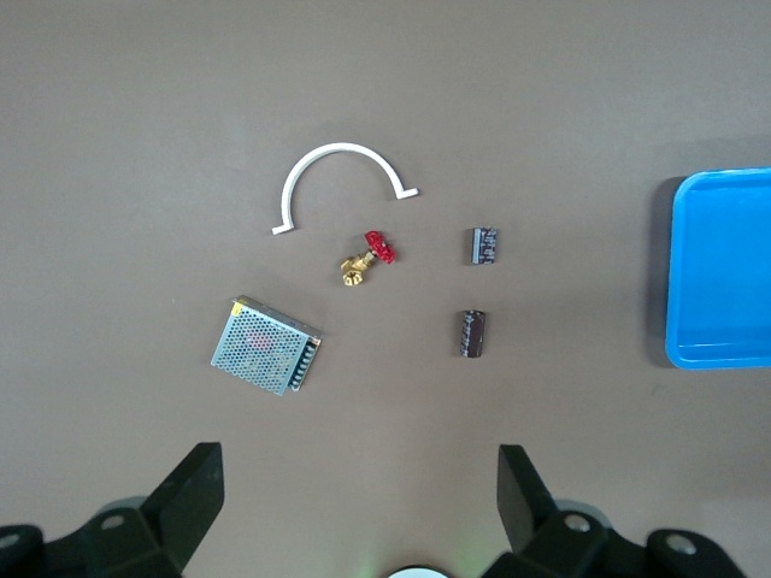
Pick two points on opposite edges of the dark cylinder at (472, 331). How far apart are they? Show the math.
True span: about 6.6 cm
Endpoints: (470, 357), (474, 309)
Span in pixels = sqrt((474 - 470)^2 + (357 - 309)^2) = 48 px
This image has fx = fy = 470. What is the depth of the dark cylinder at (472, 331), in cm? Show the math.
Distance from the camera = focal length * true span / span in pixels = 470 * 6.6 / 48 = 64.6 cm
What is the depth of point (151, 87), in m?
0.614
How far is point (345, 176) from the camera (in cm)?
62.9
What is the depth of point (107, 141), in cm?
62.8
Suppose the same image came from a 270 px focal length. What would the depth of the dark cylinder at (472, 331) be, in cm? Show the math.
Distance from the camera = focal length * true span / span in pixels = 270 * 6.6 / 48 = 37.1 cm
